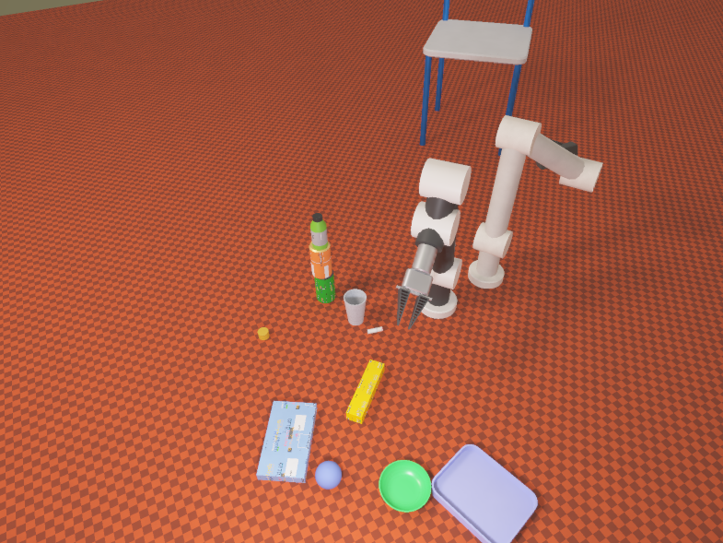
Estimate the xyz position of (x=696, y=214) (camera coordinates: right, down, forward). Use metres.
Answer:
(1.358, -0.231, 2.057)

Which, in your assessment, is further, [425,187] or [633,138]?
[633,138]

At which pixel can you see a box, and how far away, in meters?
(287, 442), 1.342 meters

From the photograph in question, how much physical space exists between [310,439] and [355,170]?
1354mm

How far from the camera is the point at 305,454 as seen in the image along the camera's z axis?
131.7 cm

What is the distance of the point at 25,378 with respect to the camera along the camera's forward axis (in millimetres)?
1540

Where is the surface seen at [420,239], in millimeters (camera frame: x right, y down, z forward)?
(155, -85, 1331)

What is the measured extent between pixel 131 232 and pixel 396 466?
4.654 feet

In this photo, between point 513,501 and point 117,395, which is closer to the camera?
point 513,501

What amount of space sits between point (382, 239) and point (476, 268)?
1.287ft

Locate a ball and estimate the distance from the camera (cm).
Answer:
(328, 475), 124.0 cm

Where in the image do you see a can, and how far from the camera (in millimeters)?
(325, 289), 1687 millimeters

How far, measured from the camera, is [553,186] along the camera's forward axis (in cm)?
221.8

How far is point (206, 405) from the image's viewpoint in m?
1.461

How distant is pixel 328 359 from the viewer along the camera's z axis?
1571 mm

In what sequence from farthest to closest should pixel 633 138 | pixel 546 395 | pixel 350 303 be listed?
1. pixel 633 138
2. pixel 350 303
3. pixel 546 395

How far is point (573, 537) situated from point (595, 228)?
47.91 inches

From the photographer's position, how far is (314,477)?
1302 millimetres

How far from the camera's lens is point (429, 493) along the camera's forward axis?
1233 mm

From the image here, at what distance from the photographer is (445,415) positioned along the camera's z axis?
4.667 ft

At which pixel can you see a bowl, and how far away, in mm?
(404, 486), 1276 mm
